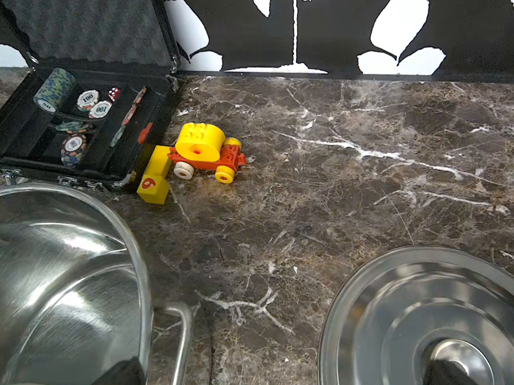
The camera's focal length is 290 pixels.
<question>Tell me how wide the yellow block at <201, 138> is.</question>
<answer>Best guess: 6.0 centimetres.</answer>
<question>Give me the depth of the yellow block at <201, 138>.</question>
<answer>Close to 38.9 centimetres.</answer>
<question>Compute the depth of the lid at <426, 303> in camera coordinates.</question>
<answer>About 32.1 centimetres from the camera.</answer>
